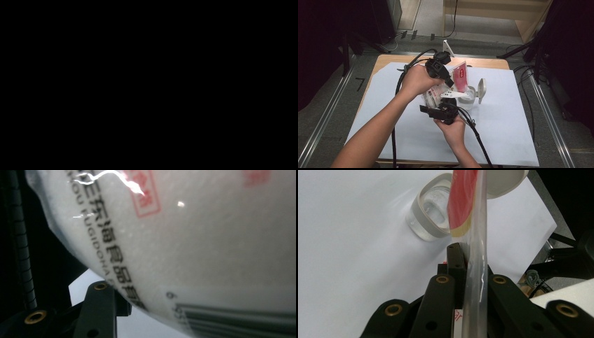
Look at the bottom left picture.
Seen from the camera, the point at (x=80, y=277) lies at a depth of 15.6 in.
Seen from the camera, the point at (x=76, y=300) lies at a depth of 13.5 in.
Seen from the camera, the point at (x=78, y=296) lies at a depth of 13.7 in.
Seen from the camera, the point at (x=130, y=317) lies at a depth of 9.7 in.
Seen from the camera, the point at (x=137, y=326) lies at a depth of 9.0 in.
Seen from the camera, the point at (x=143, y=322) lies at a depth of 9.0 in.
